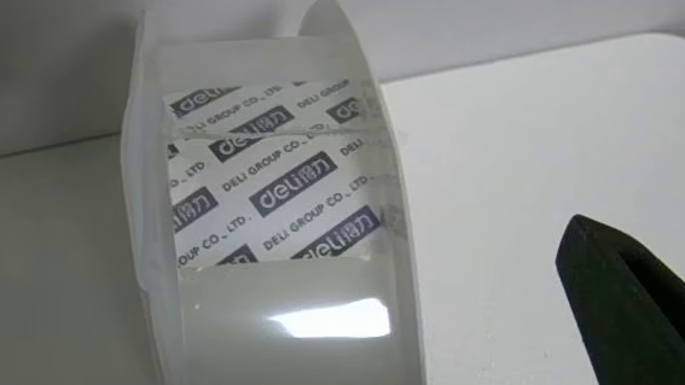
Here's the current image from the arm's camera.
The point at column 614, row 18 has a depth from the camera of 25.1 centimeters.
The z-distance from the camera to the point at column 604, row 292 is 12.1 centimeters.
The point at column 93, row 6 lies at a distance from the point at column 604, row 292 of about 11.1 centimeters.
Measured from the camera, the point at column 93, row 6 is 16.1 centimeters away.
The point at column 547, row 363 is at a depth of 22.8 centimeters.
